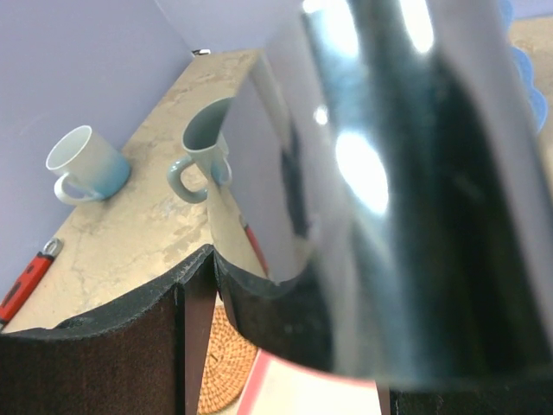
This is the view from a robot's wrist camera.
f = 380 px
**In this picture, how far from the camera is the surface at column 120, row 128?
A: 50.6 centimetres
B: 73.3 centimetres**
B

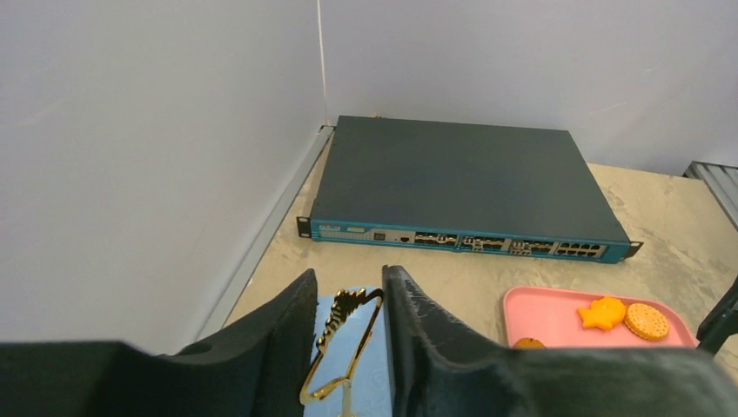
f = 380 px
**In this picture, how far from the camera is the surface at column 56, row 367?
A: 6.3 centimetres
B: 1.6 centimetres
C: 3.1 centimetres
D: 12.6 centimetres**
C

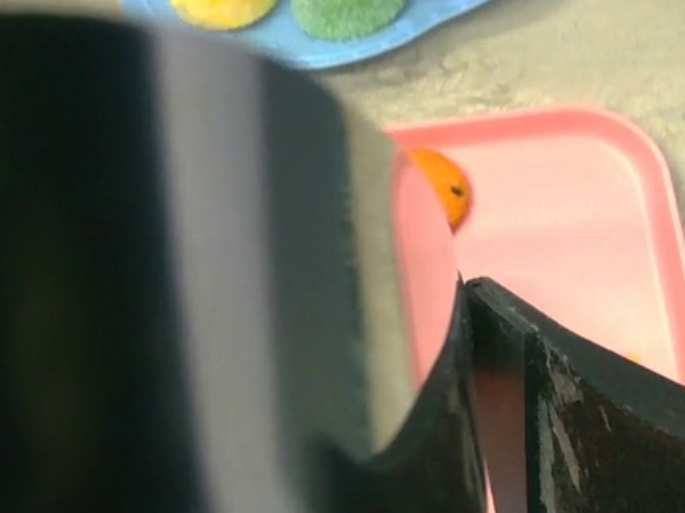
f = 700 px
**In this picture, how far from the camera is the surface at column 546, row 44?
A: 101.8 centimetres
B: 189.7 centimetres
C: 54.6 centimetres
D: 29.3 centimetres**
D

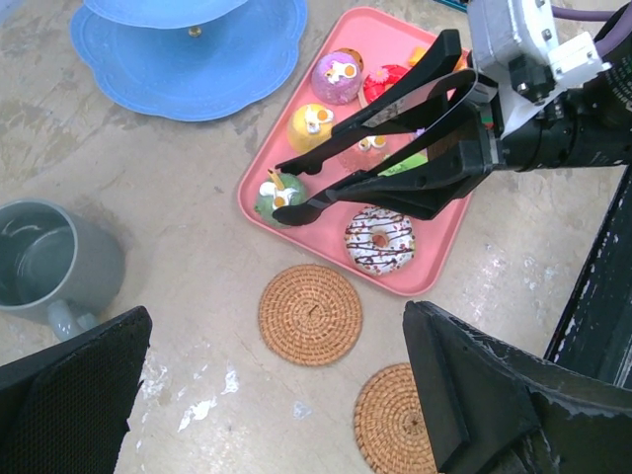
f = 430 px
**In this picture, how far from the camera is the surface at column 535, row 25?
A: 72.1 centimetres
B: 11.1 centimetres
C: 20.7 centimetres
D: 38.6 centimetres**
C

